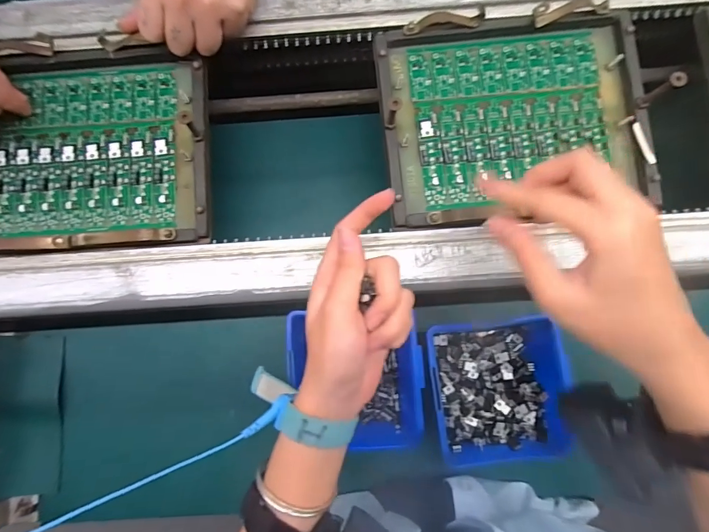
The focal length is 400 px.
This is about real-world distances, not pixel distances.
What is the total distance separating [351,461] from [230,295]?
0.714 ft

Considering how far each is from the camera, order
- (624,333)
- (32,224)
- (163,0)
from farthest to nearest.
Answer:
(32,224), (163,0), (624,333)

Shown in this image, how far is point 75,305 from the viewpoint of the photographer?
1.021 ft

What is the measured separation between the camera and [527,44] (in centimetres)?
37.4

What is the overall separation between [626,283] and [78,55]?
452 mm

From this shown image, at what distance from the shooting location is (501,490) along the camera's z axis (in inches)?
15.43

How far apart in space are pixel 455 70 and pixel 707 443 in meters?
0.316

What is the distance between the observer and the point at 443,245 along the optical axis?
0.336 m

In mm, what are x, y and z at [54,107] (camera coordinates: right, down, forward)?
(-273, -144, 345)

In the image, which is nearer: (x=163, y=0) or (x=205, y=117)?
(x=163, y=0)

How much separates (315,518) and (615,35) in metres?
0.462

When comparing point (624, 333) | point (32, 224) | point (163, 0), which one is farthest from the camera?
point (32, 224)

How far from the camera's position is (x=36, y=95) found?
34.5cm

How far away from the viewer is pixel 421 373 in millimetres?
374

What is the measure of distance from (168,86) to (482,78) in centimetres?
28.3

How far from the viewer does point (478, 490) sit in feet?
1.252

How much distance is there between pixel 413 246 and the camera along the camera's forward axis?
336mm

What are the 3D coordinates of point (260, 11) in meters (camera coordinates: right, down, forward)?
(-0.084, -0.225, 0.350)

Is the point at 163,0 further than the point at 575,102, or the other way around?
the point at 575,102

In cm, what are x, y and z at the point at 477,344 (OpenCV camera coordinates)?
(12.3, 8.0, 41.8)

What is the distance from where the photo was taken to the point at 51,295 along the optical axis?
0.318 m

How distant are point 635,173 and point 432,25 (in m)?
0.214

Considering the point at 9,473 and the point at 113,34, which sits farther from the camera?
the point at 9,473
